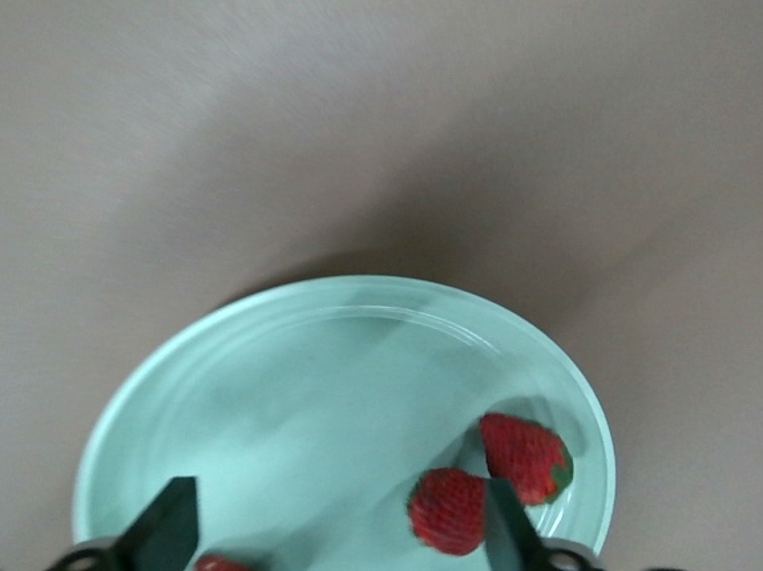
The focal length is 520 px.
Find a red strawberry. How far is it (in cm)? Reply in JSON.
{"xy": [445, 498], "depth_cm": 18.6}
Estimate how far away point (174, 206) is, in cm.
17.3
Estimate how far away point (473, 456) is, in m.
0.211
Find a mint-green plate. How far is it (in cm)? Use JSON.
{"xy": [307, 401], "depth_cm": 19.7}
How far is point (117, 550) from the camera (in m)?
0.113
